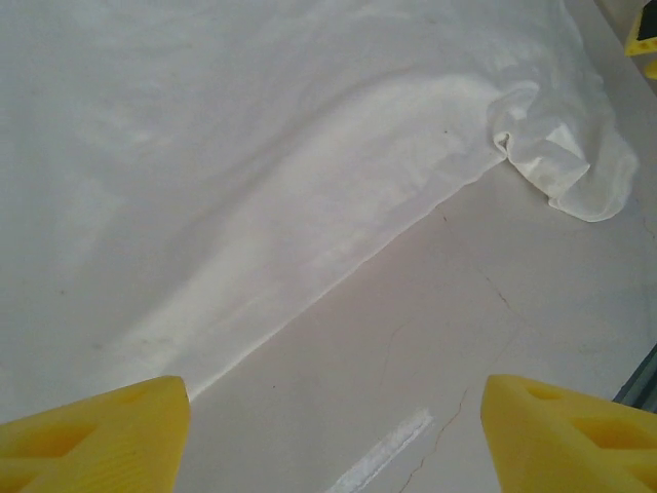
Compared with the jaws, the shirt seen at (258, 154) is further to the left in the image.
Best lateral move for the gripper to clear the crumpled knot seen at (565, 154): left.
